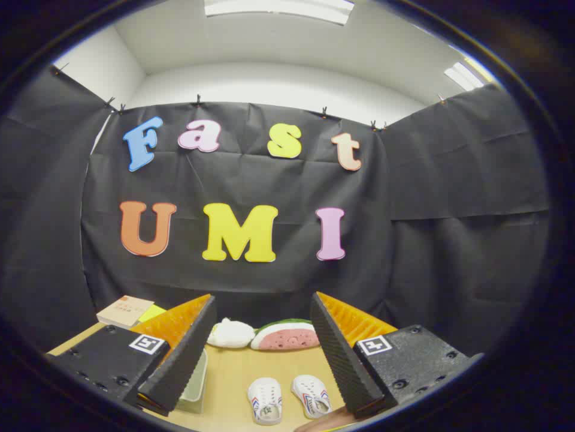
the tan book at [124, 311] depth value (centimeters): 41
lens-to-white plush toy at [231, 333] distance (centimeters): 52
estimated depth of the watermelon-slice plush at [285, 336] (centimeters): 55
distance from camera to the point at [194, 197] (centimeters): 79
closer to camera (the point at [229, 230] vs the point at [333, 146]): point at [229, 230]
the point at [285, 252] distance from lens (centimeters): 87
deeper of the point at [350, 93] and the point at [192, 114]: point at [350, 93]
